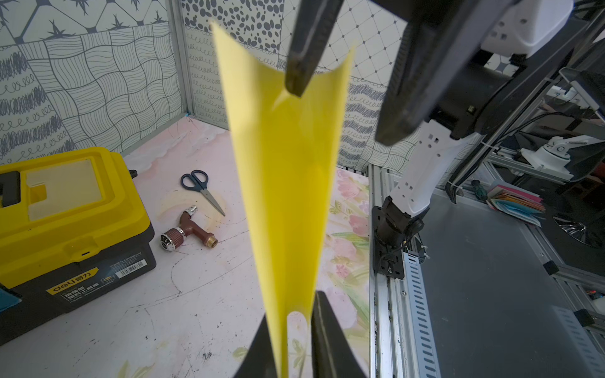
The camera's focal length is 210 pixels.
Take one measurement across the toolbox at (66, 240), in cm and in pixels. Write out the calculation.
Real size ≈ 22.3 cm
Edge pixels: (49, 156), (80, 305)
Size in pixels = √((80 − 49)² + (305 − 156)²) = 152 px
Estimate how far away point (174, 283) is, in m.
0.403
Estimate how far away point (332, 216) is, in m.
0.597
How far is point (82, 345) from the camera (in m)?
0.321
